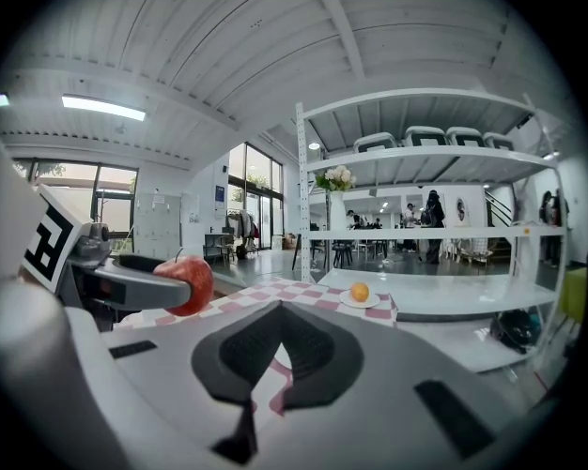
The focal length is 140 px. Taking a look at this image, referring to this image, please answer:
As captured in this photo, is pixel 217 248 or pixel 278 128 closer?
pixel 217 248

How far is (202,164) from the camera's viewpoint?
2.620 metres

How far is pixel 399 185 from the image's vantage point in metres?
1.059

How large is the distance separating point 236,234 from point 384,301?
392.8 centimetres

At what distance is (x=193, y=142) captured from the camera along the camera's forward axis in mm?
2044

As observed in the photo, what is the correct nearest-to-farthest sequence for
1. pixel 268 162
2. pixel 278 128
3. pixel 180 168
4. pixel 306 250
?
1. pixel 306 250
2. pixel 180 168
3. pixel 278 128
4. pixel 268 162

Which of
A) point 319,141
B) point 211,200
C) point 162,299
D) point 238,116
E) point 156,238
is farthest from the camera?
point 211,200

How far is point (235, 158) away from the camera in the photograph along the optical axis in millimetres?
3934

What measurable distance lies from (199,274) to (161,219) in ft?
10.295

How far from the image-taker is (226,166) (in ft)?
11.760

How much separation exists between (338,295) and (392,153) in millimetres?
758

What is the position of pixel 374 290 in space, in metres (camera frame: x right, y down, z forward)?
(0.509, 0.349, 0.804)

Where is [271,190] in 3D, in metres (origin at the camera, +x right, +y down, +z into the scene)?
(-0.868, -1.749, 5.422)

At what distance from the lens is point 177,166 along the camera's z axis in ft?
7.935

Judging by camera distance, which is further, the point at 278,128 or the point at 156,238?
the point at 278,128

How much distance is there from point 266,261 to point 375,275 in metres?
2.902

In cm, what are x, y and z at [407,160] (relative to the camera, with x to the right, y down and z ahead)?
(69.6, -45.1, 68.4)

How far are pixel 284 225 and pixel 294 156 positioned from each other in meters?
3.136

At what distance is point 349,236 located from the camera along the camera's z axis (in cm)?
73.3

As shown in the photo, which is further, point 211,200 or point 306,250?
point 211,200

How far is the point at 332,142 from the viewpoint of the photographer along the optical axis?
3.847 ft

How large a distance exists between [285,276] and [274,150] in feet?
16.859

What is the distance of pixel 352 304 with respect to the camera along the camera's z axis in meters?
0.460
